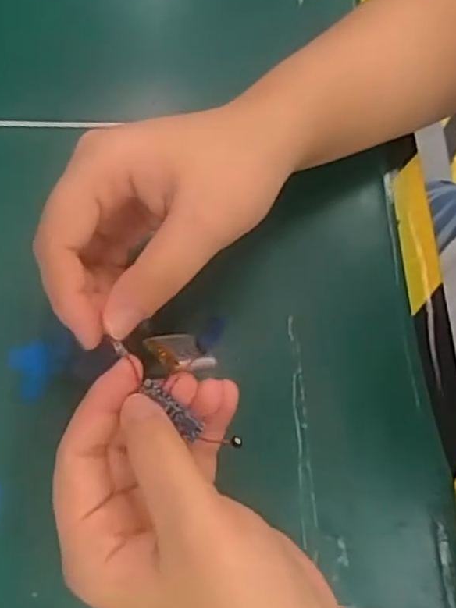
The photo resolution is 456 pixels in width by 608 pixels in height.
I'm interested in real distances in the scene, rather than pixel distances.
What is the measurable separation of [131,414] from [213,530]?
0.158 ft

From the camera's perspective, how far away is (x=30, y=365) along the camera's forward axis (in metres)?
0.299

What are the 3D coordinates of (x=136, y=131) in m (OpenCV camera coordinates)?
(-0.036, -0.066, 0.224)

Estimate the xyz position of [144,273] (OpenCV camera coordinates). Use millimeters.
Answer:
(-32, -12, 220)

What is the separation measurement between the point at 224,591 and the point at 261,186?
138 millimetres

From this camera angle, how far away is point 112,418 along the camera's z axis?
22.9 cm

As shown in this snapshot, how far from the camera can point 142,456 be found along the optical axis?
20.8 cm

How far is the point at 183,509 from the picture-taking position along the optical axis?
0.201 metres

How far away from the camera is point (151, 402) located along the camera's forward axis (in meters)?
0.229

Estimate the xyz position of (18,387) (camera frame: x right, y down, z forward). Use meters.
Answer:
(-0.105, 0.040, 0.296)

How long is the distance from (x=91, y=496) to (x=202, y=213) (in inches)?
4.23

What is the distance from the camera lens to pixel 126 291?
0.719ft

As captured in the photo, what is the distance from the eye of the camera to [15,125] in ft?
1.068

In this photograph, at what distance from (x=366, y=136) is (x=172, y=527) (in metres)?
0.204

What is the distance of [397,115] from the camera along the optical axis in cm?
30.8

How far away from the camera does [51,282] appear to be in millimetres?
216
